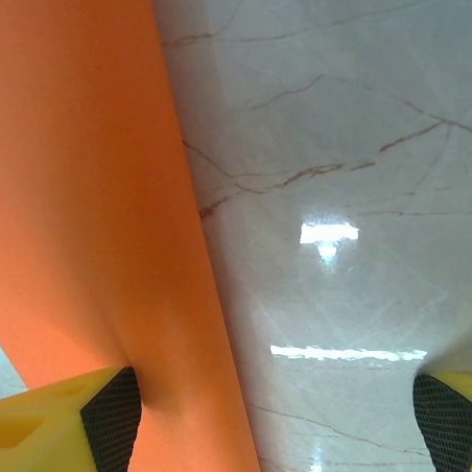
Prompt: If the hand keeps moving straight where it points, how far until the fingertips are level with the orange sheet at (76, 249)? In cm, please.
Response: Approximately 1.3 cm.

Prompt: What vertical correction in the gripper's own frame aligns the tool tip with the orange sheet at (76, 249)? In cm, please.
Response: 2.8 cm up.

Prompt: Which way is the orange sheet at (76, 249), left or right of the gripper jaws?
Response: Left.

